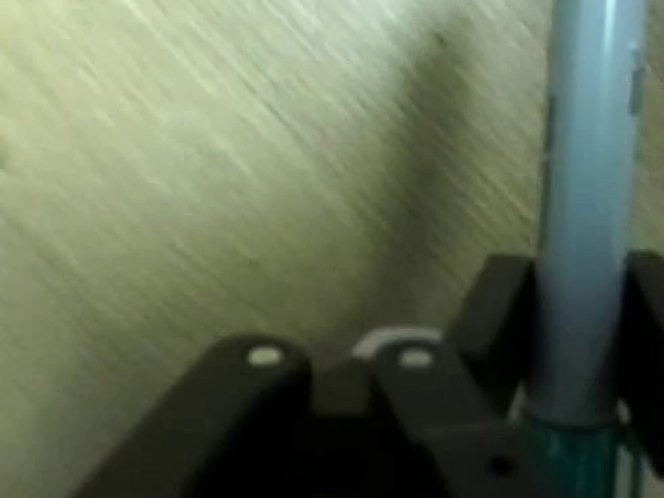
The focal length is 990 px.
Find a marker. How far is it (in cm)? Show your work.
Position in the image: (597, 75)
Endpoints: (542, 188), (630, 193)
Apparent size = √((630 − 542)² + (193 − 188)²) = 88 px
Physical size ≈ 1.3 cm
Distance from the camera = focal length × physical size ÷ apparent size = 990 × 1.3 ÷ 88 = 14.6 cm
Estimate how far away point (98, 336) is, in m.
0.259
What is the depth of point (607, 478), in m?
0.156
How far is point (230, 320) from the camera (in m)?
0.258
